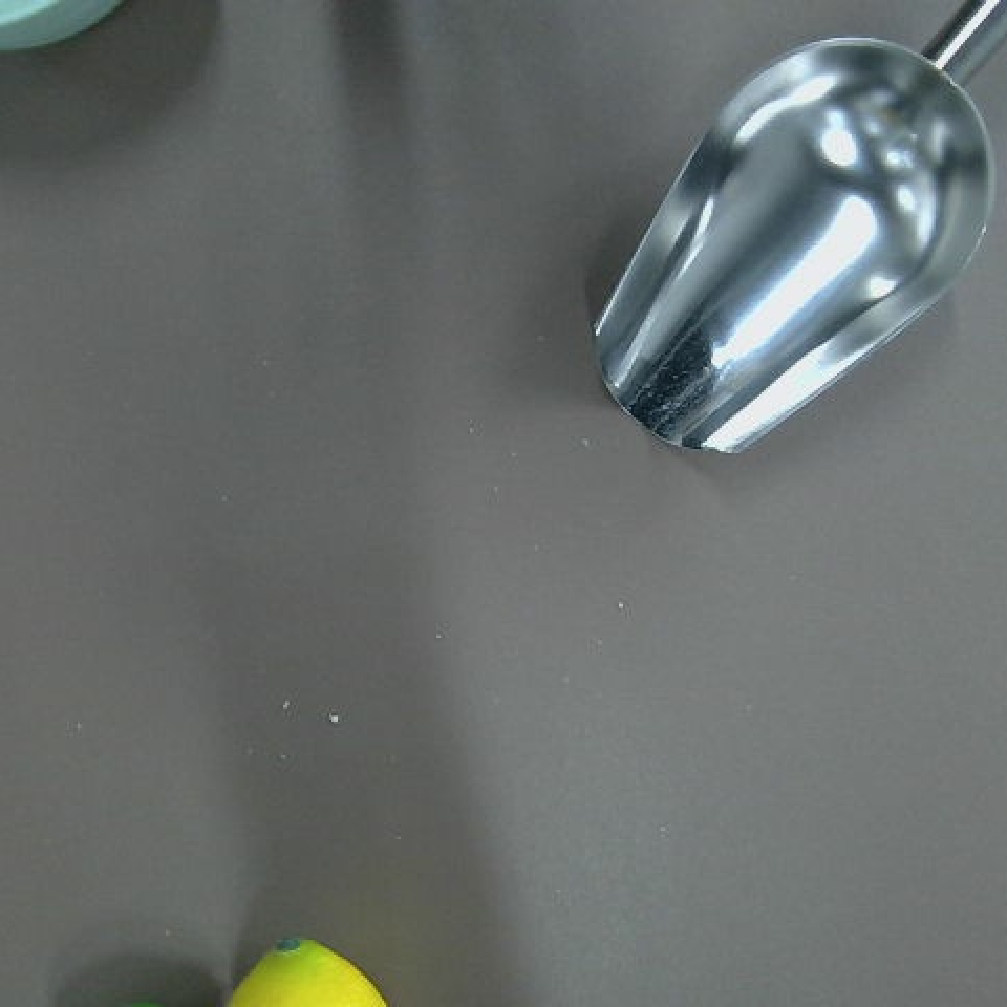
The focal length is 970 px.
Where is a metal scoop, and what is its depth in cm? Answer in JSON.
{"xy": [829, 208], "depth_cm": 34.3}
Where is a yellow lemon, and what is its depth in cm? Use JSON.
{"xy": [298, 974], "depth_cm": 34.2}
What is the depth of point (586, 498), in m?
0.37
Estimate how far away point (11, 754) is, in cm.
38.2
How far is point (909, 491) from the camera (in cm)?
36.8
